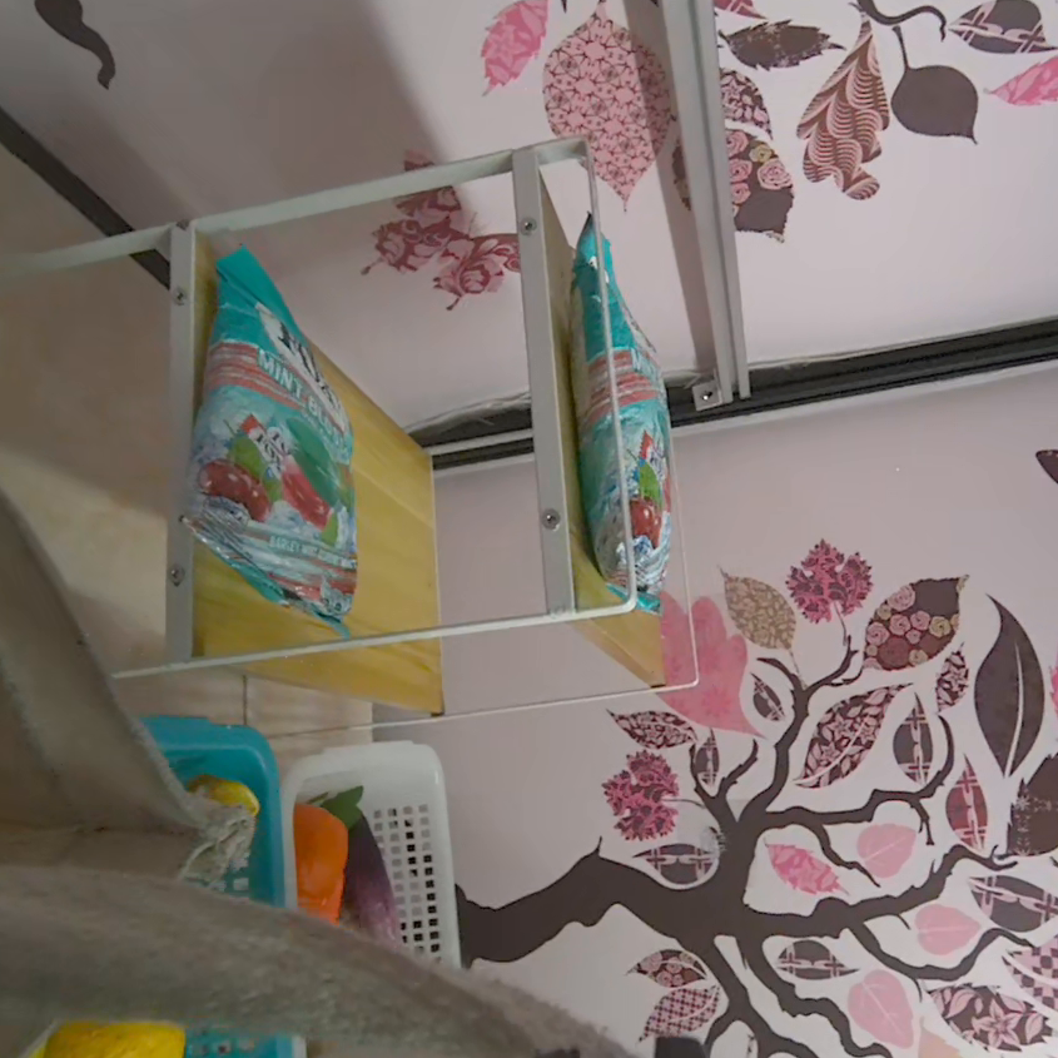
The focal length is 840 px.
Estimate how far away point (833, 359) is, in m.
0.914
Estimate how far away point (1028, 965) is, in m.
0.770
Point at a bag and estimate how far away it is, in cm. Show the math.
Position in the image: (277, 441)
Edge pixels: (274, 287), (274, 601)
Apparent size = 601 − 287 = 314 px
True size ≈ 15.4 cm
Distance = focal length × true size ÷ apparent size = 840 × 15.4 ÷ 314 = 41.2 cm
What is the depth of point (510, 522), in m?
0.977
